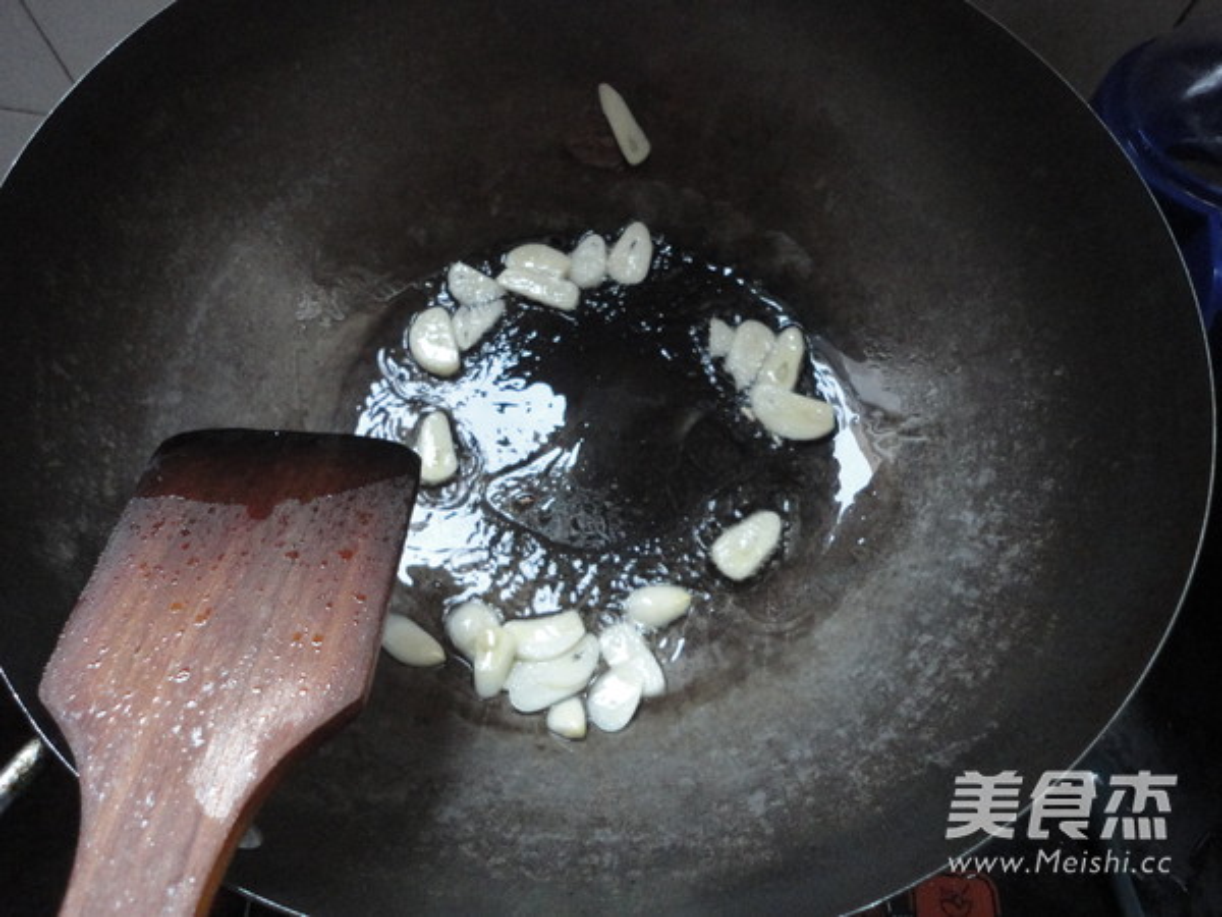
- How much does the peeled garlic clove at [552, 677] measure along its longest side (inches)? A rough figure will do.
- Best guess, 1 in.
